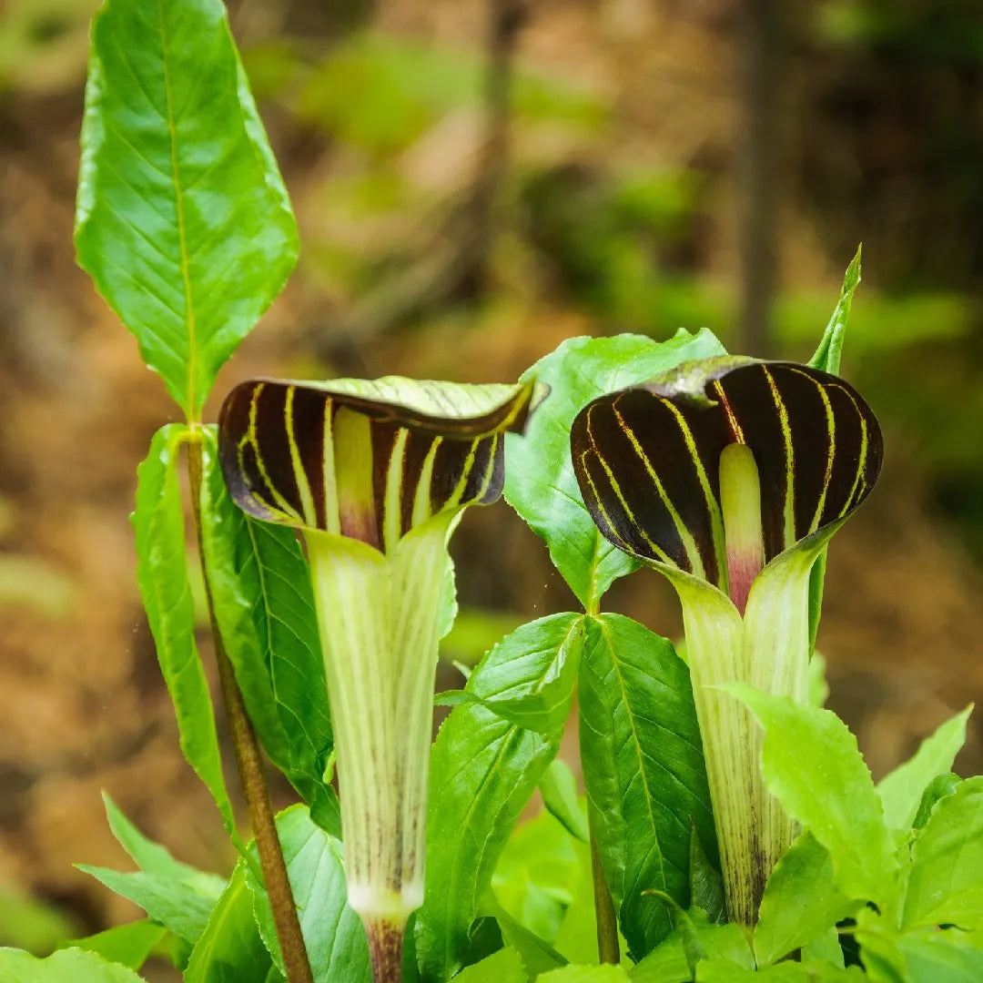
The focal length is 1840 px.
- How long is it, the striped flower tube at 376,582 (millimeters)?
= 93
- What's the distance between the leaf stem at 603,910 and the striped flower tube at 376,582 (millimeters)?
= 70
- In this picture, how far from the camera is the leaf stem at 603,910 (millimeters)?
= 309
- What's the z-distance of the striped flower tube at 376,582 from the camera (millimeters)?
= 288
